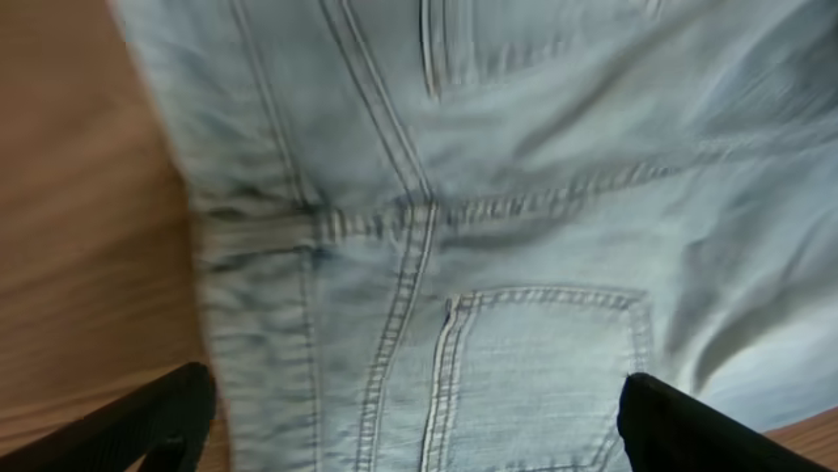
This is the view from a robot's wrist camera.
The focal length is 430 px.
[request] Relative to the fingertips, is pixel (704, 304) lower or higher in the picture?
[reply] Higher.
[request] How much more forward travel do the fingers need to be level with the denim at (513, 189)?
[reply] 12.6 centimetres.
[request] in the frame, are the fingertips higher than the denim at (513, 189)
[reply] No.
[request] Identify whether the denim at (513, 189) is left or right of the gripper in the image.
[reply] Right.
